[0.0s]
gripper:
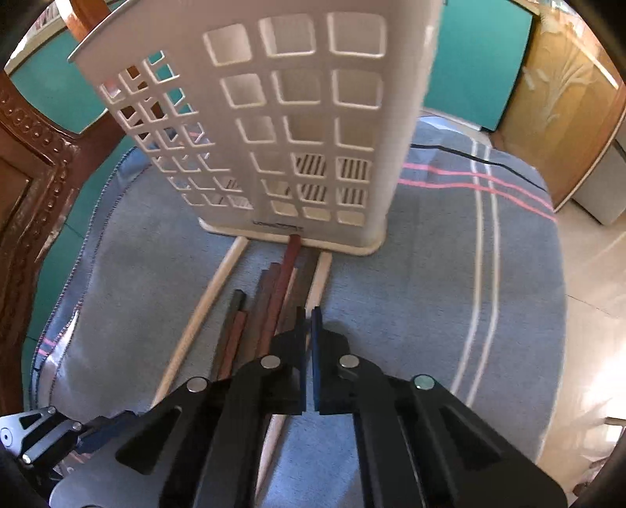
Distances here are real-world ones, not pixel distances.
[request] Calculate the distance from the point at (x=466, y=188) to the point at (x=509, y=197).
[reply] Measured point to point, the point at (x=466, y=188) and the point at (x=509, y=197) are 0.049 m apart.
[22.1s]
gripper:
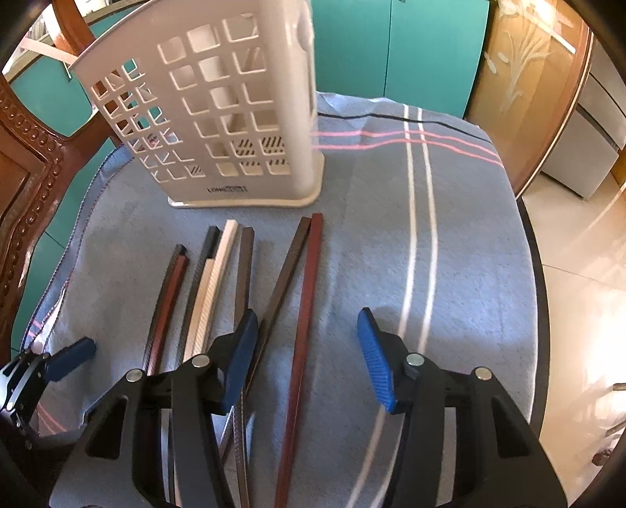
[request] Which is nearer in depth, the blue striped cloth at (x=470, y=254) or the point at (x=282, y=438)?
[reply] Comparing how far the blue striped cloth at (x=470, y=254) and the point at (x=282, y=438) are from the camera, the nearer is the point at (x=282, y=438).
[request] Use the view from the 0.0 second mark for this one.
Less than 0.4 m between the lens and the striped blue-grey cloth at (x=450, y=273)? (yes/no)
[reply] Yes.
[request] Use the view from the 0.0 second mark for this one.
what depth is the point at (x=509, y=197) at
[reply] The depth at the point at (x=509, y=197) is 0.160 m.
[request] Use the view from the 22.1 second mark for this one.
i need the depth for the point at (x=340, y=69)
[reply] Relative to the camera, the point at (x=340, y=69) sits at a depth of 0.860 m.
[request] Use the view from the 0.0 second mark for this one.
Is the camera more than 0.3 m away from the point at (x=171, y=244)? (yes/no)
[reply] No.
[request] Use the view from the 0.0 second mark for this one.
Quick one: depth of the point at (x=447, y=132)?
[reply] The depth at the point at (x=447, y=132) is 0.198 m.
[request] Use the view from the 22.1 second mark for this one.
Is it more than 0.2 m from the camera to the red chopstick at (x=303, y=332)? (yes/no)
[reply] No.
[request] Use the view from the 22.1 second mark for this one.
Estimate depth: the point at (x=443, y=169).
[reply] Measured from the camera, the point at (x=443, y=169) is 0.136 m away.
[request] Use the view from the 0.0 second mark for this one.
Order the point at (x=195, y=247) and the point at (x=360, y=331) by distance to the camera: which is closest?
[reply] Between the point at (x=195, y=247) and the point at (x=360, y=331), the one more in the foreground is the point at (x=360, y=331).
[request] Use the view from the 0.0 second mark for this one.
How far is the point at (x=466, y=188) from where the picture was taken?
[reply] The point at (x=466, y=188) is at a depth of 0.172 m.
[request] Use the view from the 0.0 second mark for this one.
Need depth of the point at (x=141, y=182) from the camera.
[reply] The point at (x=141, y=182) appears at a camera distance of 0.210 m.
